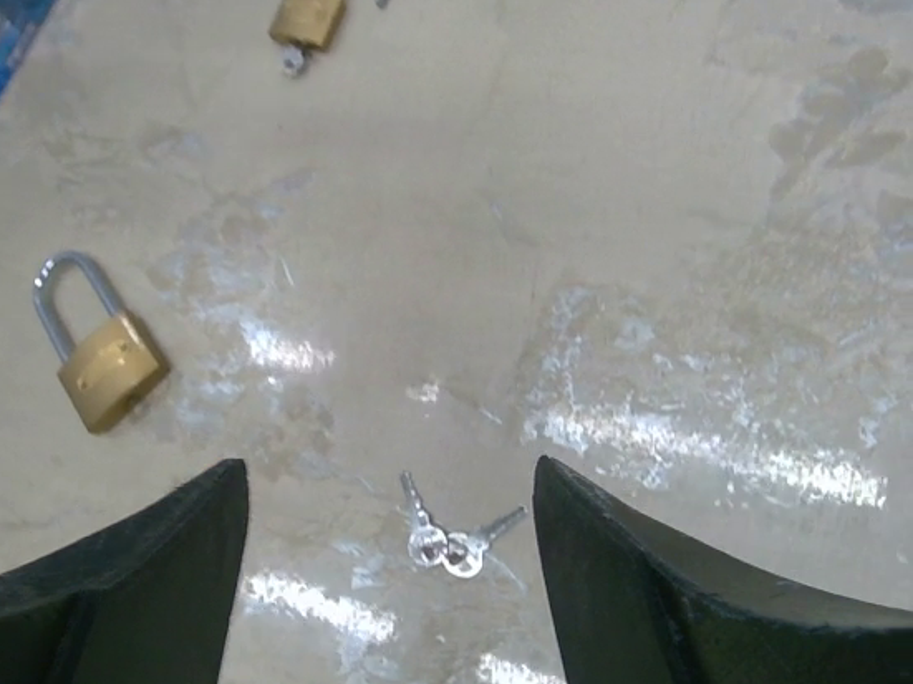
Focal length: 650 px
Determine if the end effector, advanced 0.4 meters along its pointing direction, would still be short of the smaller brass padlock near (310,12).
no
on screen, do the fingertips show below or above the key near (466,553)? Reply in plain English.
In the picture, the fingertips are above the key near (466,553).
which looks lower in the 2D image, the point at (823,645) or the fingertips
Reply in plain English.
In the 2D image, the point at (823,645) appears lower than the fingertips.
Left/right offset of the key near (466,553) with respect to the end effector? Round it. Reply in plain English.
Laterally, the key near (466,553) lies away from the gripper tips by 0.03 meters to the right.
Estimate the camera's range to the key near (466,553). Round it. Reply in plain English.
Relative to the camera, the key near (466,553) sits at a depth of 0.29 meters.
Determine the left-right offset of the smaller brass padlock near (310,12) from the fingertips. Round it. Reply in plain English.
Relative to the jaws, the side-to-side position of the smaller brass padlock near (310,12) is 0.05 meters to the left.
